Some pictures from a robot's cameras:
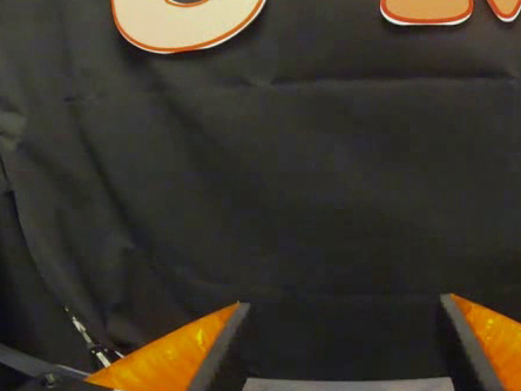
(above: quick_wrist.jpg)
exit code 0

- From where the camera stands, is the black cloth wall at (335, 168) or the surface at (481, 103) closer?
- The surface at (481, 103).
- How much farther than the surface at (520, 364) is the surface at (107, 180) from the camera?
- About 582 mm.
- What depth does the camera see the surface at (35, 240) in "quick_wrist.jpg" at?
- About 671 mm.
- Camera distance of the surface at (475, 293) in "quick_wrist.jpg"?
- About 536 mm.
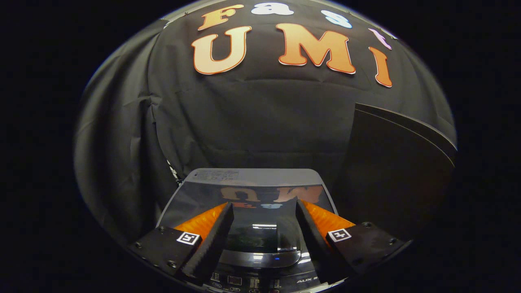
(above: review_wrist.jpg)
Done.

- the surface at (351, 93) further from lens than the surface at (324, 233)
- Yes.
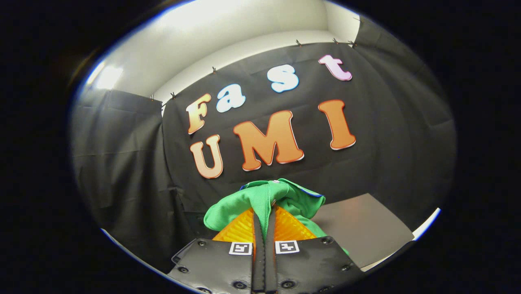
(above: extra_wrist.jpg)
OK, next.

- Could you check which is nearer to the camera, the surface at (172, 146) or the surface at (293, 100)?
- The surface at (293, 100).
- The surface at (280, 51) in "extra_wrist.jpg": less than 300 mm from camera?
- No.
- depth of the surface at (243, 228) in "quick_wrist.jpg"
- About 607 mm.
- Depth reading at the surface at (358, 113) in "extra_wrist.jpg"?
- About 459 mm.
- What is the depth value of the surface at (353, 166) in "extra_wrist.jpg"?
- About 460 mm.
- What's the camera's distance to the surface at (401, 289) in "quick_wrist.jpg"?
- About 570 mm.
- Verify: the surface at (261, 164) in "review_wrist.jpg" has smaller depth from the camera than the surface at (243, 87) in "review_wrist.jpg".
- No.
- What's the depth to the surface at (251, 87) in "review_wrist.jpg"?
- About 517 mm.
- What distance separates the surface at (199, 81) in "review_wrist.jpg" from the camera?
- About 517 mm.
